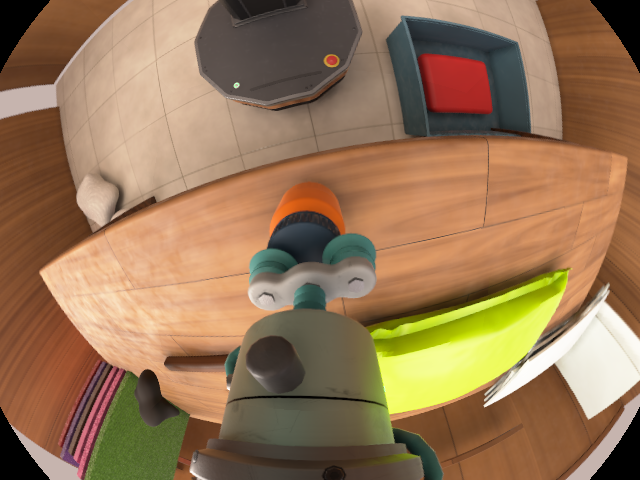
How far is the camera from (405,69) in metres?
0.602

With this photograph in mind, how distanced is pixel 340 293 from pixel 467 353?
0.278m

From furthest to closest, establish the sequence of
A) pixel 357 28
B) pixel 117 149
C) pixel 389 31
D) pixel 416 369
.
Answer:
pixel 117 149 > pixel 389 31 > pixel 357 28 > pixel 416 369

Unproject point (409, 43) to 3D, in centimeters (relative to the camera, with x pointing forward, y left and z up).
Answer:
(47.7, -30.3, 66.5)

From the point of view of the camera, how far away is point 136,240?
0.232 m

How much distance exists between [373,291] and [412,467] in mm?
253

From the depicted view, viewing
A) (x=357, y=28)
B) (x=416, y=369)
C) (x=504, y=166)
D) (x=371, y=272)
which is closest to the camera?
(x=371, y=272)

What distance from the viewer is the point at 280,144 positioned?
864 mm

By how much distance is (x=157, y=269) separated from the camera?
25.5 cm

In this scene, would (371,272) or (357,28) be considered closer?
(371,272)

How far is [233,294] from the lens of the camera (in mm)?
273

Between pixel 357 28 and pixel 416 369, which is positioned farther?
pixel 357 28

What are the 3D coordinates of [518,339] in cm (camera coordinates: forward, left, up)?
(24.0, -35.0, -17.6)

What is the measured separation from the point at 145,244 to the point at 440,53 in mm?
1242

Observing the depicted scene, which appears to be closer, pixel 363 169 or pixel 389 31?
pixel 363 169

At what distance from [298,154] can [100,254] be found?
81.1cm

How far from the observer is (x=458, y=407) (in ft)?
2.649

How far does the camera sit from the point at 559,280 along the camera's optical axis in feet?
0.757

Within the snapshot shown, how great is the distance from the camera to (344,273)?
4.16 inches

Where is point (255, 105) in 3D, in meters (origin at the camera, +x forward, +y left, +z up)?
(0.639, 0.226, 0.471)

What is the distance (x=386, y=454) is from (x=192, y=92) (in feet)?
3.823

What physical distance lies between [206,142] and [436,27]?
110.2 centimetres

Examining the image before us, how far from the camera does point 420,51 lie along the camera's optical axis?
63.6 cm
